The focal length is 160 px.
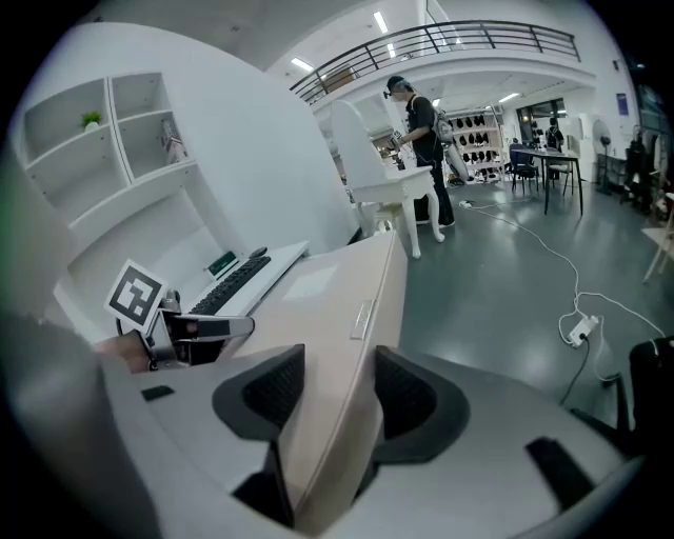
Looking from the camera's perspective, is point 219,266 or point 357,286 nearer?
point 357,286

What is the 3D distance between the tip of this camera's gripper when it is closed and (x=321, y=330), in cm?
1.8

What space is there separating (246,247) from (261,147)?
713 mm

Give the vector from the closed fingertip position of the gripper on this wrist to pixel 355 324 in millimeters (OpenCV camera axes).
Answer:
(17, -12, 7)

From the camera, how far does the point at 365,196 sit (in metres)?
1.659

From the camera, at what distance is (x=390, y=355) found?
8.1cm

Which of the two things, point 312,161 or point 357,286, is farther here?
point 312,161

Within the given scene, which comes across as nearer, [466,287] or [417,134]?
[466,287]

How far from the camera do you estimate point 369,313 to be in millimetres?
116

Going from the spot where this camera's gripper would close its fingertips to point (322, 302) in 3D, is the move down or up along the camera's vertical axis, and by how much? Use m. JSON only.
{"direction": "up", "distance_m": 0.022}

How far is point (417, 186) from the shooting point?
3.858ft

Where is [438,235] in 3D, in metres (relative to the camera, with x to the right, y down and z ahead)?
(0.999, -0.348, 1.466)

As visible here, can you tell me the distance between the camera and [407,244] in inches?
65.92

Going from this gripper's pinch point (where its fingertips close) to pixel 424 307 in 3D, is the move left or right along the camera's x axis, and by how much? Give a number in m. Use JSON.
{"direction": "right", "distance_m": 0.571}

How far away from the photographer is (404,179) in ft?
3.630

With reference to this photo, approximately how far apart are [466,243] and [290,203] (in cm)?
164.1

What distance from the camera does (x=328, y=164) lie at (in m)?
1.825

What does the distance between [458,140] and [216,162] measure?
4.518 m

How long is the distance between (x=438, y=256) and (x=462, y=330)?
30.53 inches

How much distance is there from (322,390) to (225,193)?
0.846 meters

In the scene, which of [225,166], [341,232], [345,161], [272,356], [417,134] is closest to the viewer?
[272,356]

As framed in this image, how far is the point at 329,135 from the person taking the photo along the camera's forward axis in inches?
132.55

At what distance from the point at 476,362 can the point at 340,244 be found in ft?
5.586

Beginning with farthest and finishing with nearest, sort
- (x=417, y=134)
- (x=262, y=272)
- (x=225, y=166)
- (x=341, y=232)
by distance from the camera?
(x=341, y=232)
(x=417, y=134)
(x=225, y=166)
(x=262, y=272)

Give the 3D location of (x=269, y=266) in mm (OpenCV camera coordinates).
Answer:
(-231, -7, 481)

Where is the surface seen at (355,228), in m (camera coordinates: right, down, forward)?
(0.214, -0.609, 2.357)

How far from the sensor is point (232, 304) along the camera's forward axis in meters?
0.356
